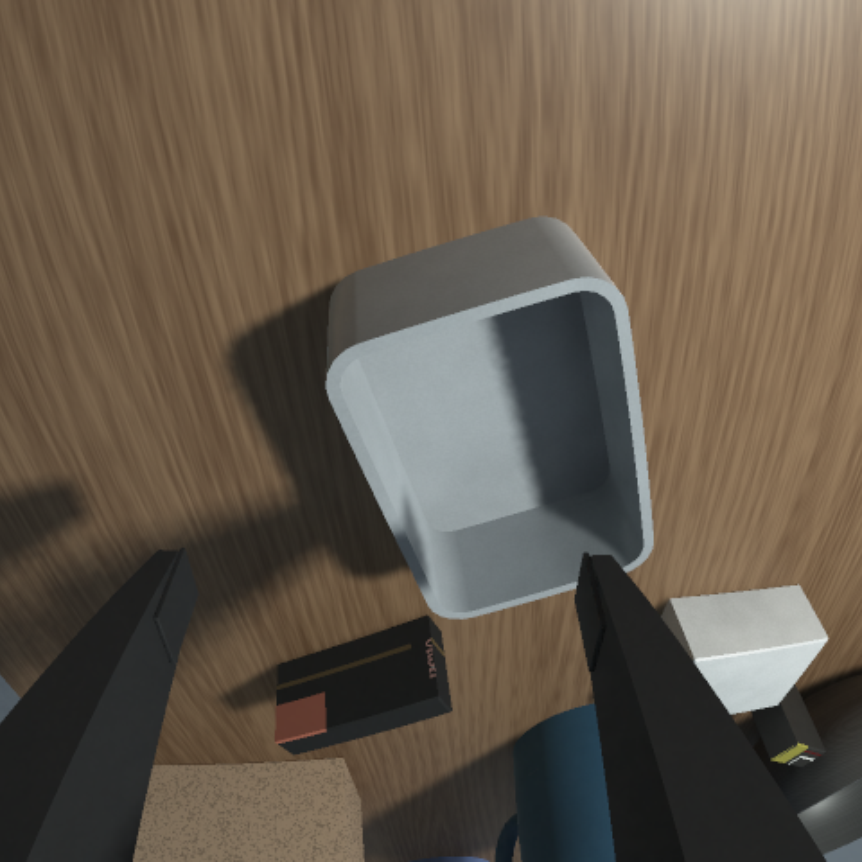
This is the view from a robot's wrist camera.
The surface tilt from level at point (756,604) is 90 deg.
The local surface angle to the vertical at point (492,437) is 90 deg.
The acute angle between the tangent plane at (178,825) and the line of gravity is 0 deg.
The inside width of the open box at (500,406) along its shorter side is 2.4 inches.
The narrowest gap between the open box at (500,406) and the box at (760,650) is 3.0 inches.
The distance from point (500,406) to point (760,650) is 6.0 inches.
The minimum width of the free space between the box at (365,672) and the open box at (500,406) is 1.7 inches.
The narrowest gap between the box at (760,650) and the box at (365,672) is 3.6 inches.
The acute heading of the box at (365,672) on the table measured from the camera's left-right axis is 24 deg.
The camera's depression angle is 52 deg.
